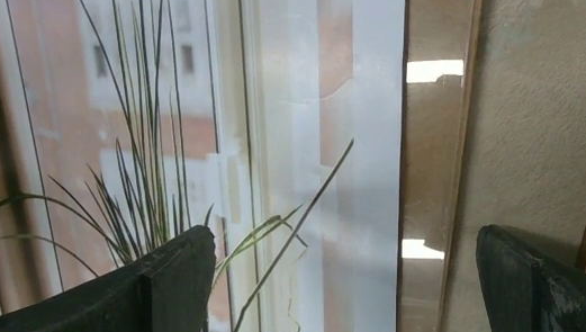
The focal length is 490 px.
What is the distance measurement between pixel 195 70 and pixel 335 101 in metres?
0.054

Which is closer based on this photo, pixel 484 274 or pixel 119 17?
pixel 484 274

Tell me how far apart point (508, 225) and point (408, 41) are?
6.3cm

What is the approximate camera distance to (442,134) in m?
0.141

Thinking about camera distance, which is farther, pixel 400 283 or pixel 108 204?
pixel 108 204

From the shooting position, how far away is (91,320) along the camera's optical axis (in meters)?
0.083

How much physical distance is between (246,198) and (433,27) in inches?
3.44

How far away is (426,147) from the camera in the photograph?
0.474ft

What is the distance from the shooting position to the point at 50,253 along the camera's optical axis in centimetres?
24.3

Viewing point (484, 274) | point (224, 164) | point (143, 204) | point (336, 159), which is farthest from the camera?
point (143, 204)

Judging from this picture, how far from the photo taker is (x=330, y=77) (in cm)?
15.2

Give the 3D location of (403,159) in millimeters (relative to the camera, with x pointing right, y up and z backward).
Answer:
(34, 2, -149)

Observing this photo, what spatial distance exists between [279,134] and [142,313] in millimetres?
81

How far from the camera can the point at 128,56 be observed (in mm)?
190

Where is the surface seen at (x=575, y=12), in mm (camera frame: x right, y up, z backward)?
(73, 40, -120)

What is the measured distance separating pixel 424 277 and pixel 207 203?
0.278 feet

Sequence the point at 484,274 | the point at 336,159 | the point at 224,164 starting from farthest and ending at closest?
the point at 224,164 → the point at 336,159 → the point at 484,274

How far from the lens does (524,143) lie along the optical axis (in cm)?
13.3

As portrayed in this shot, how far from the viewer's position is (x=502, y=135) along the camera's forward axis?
0.136 meters

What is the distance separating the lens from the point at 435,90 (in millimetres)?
139

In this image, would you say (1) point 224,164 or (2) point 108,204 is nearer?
(1) point 224,164

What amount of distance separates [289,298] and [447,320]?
0.190 feet

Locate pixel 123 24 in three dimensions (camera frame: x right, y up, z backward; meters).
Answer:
(-0.061, 0.051, -0.187)
